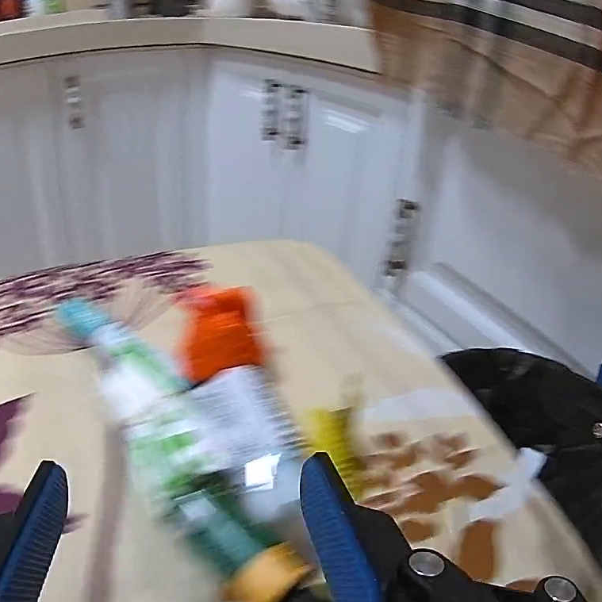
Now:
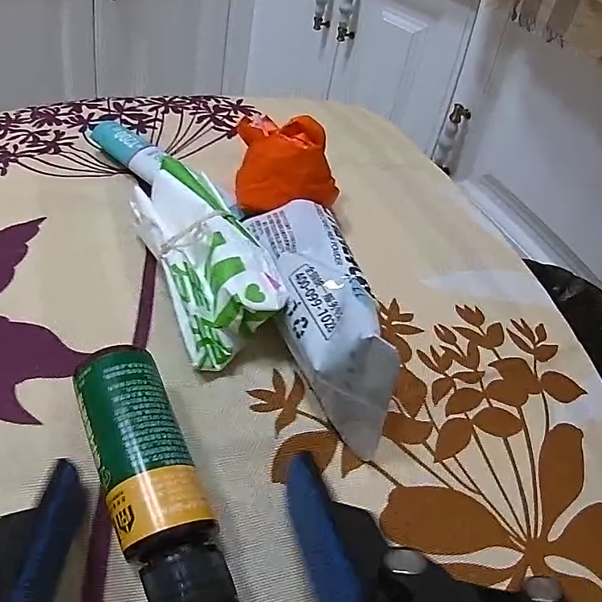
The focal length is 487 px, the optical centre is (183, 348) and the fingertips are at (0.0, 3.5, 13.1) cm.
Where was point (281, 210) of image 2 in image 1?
[222, 381]
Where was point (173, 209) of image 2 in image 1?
[128, 394]
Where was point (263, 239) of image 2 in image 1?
[205, 413]
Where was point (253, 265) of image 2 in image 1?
[194, 441]
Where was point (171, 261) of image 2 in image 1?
[132, 436]
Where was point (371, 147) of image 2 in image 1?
[309, 288]
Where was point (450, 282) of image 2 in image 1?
[374, 412]
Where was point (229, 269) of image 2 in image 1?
[175, 446]
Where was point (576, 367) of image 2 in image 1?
[496, 464]
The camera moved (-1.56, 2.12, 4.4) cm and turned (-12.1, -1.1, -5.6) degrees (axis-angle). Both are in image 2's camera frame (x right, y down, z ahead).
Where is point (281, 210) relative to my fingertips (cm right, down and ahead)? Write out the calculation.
In image 1: (222, 381)
Lens distortion: small
Without the rotation = (222, 381) rotated by (12.1, 1.1, 5.6) degrees = (233, 282)
Parallax in y = 282 − 210 = 72 px
Pixels from centre = 282 − 348 = -66 px
Depth = (focal length × move down − pixels from centre × move ahead) ÷ parallax = (487 × 2.12 − (-66) × 4.4) ÷ 72 = (1032.44 − (-290.4)) ÷ 72 = 1322.84 ÷ 72 = 18.4 cm
Right of the camera ≈ 3.9 cm
Down from the camera ≈ -5.4 cm
From the fingertips = (right, down, depth) − fingertips = (3.9, -5.4, 18.4) − (0.0, 3.5, 13.1) = (3.9, -8.9, 5.3) cm
If I closed now, would that point be between the fingertips? no
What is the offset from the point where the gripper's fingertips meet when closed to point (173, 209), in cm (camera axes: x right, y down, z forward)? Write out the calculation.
In image 1: (128, 394)
Lens distortion: small
Without the rotation = (128, 394) rotated by (12.1, 1.1, 5.6) degrees = (138, 286)
Parallax in y = 286 − 209 = 77 px
Pixels from centre = 286 − 348 = -62 px
Depth = (focal length × move down − pixels from centre × move ahead) ÷ parallax = (487 × 2.12 − (-62) × 4.4) ÷ 77 = (1032.44 − (-272.8)) ÷ 77 = 1305.24 ÷ 77 = 17.0 cm
Right of the camera = (x − centre x) × depth ÷ focal length = (173 − 183) × 17.0 ÷ 487 = -0.3 cm
Down from the camera = (y − centre y) × depth ÷ focal length = (209 − 348) × 17.0 ÷ 487 = -4.9 cm
From the fingertips = (right, down, depth) − fingertips = (-0.3, -4.9, 17.0) − (0.0, 3.5, 13.1) = (-0.3, -8.4, 3.9) cm
If I closed now, would that point be between the fingertips? no
